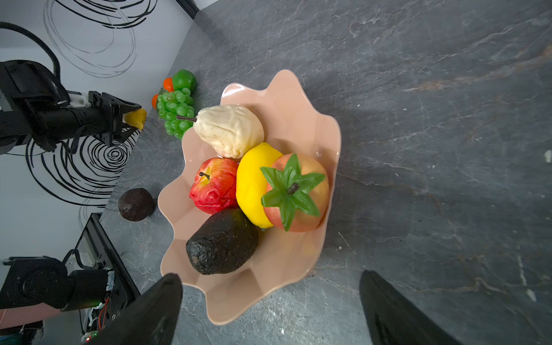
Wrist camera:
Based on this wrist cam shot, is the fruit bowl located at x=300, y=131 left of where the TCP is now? No
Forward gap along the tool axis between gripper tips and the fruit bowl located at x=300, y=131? It's 156 millimetres.
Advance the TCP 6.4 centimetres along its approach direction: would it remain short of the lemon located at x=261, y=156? Yes
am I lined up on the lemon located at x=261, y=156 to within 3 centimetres Yes
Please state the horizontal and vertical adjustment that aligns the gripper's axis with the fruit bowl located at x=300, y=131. The gripper should go 38 millimetres to the right and 26 millimetres up.
